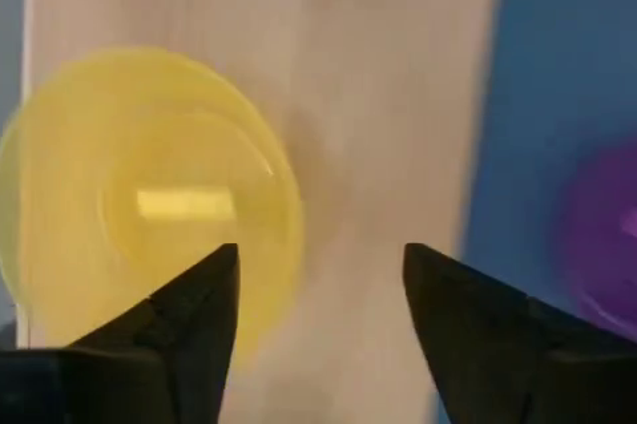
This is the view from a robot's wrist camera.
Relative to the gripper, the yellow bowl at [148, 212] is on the left.
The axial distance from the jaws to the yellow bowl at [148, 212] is 0.09 m.
